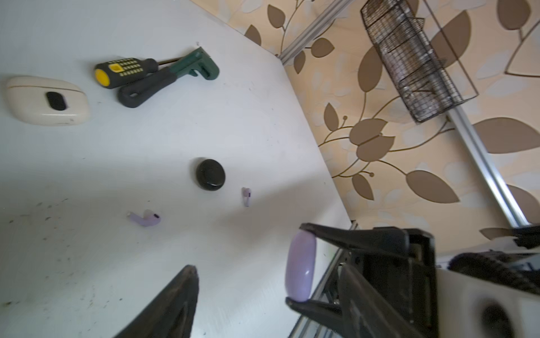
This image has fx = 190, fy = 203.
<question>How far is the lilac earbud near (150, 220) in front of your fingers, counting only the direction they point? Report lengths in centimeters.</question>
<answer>Approx. 11.6 centimeters</answer>
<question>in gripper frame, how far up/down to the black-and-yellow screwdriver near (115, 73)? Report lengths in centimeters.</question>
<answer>Up by 8.2 centimeters</answer>
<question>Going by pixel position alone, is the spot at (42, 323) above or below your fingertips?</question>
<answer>Below</answer>
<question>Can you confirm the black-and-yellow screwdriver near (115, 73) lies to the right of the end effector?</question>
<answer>No</answer>
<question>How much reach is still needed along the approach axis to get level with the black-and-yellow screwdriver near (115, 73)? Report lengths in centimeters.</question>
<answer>Approx. 19.8 centimeters</answer>
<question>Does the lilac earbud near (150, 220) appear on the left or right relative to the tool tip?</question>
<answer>Left</answer>
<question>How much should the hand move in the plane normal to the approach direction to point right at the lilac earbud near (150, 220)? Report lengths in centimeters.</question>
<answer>Left by 14.0 centimeters, down by 6.5 centimeters</answer>
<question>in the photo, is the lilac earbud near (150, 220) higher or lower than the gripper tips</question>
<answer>Higher</answer>
